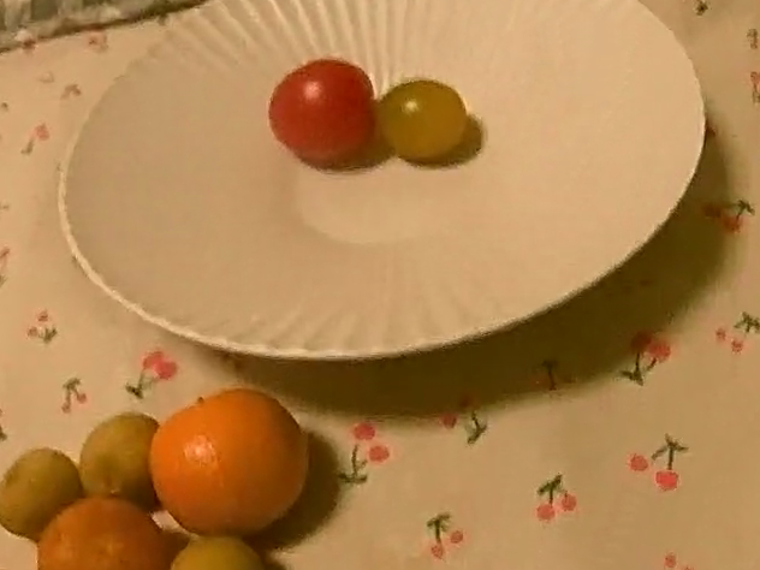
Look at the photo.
Suppose the white ribbed plate @ <193, 219> gets flicked horizontally so it crosses the whole picture before leaving. Does it go right or left?
right
If a hook dragged the white ribbed plate @ <193, 219> horizontally until it lined up with the picture's centre, would it move left or right?
right
